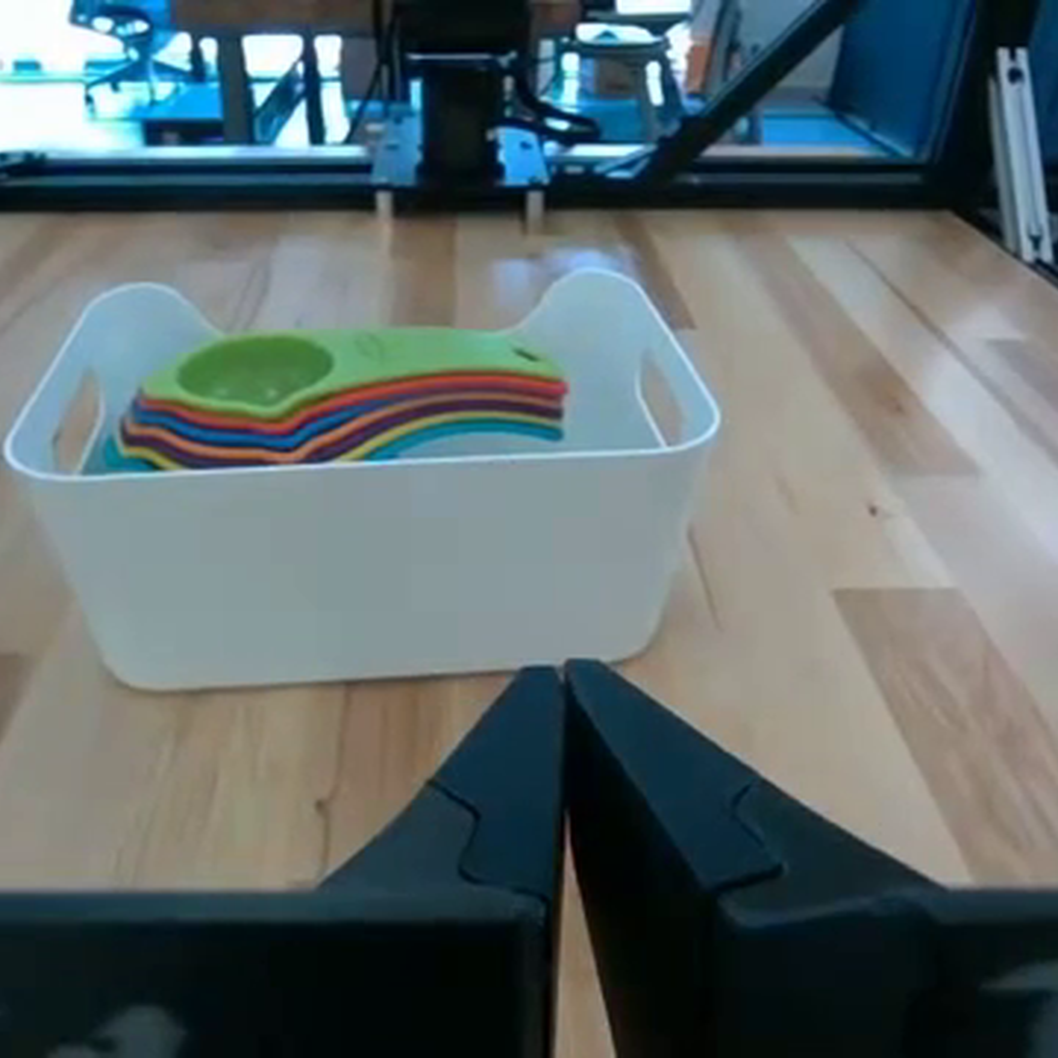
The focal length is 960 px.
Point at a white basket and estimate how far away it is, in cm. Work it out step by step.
Location: (474, 556)
Edge pixels: (31, 491), (701, 469)
Size in the image = √((701 - 31)² + (491 - 469)²) = 670 px
Actual size ≈ 18.0 cm
Distance = focal length × actual size / size in the image = 960 × 18.0 / 670 = 25.8 cm
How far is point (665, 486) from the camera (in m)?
0.267
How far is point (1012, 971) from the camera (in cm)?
3.6
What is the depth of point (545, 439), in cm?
32.7
